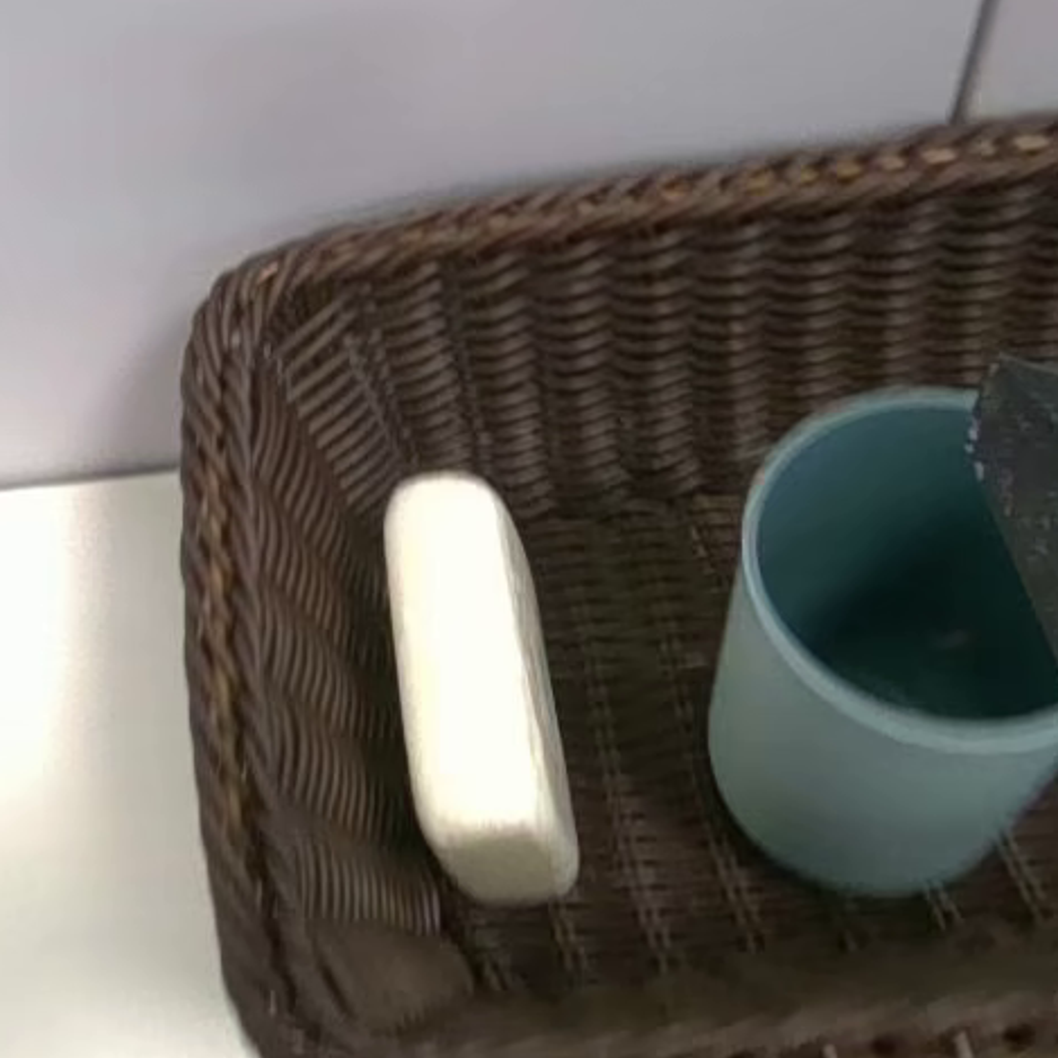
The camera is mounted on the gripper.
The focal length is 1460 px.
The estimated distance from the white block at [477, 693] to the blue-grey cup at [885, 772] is 8.2cm.
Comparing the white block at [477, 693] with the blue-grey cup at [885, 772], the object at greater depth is the white block.
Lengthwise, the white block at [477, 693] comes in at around 9.6cm.
